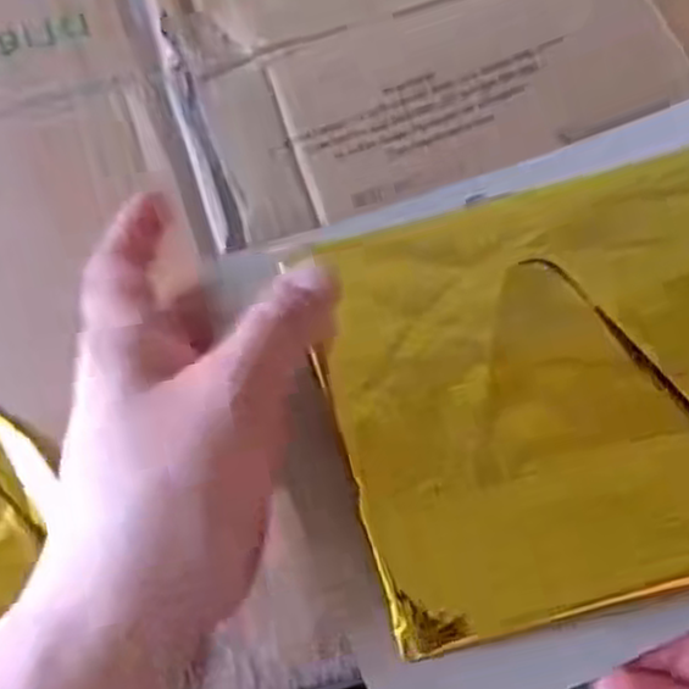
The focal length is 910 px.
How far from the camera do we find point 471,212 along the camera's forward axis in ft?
1.030

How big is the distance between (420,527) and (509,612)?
0.036m

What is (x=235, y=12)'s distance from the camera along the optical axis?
1.279ft

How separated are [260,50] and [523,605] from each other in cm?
24.7

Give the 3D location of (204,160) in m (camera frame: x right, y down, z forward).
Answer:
(-0.055, -0.073, 0.368)

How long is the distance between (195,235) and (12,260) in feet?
0.225

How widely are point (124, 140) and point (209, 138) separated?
0.033 meters

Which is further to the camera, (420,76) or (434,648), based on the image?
(420,76)

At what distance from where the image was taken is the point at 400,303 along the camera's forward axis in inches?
11.57

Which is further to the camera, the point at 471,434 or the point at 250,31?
the point at 250,31

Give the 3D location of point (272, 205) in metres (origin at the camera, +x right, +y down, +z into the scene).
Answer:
(-0.028, -0.054, 0.359)

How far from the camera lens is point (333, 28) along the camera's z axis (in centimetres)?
38.4

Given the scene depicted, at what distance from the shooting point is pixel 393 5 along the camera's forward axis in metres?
0.383

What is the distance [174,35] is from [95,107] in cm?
4.6

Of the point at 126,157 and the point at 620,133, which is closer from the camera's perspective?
the point at 620,133

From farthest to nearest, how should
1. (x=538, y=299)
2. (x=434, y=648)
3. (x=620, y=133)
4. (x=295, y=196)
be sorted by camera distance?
(x=295, y=196) → (x=620, y=133) → (x=538, y=299) → (x=434, y=648)

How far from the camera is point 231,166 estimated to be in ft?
1.201

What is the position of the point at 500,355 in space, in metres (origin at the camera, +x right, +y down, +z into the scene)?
(0.049, 0.004, 0.284)

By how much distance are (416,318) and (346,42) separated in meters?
0.149

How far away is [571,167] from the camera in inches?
12.59

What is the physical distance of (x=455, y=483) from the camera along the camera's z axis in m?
0.267

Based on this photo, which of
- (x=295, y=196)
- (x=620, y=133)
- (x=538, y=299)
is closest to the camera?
(x=538, y=299)

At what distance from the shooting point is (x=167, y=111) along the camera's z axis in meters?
0.376
